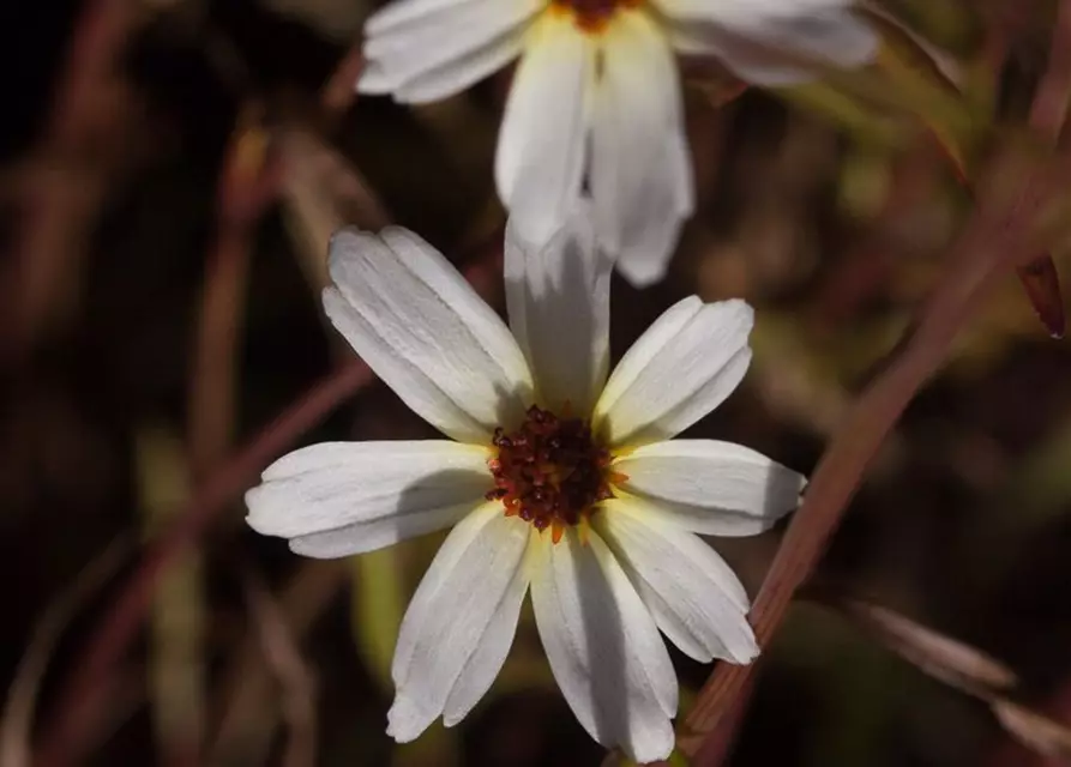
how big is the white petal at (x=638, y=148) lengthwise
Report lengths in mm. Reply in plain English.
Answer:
Measured end to end, the white petal at (x=638, y=148) is approximately 16 mm.
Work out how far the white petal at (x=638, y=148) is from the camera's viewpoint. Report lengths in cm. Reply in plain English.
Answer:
The z-distance from the camera to the white petal at (x=638, y=148) is 12 cm.
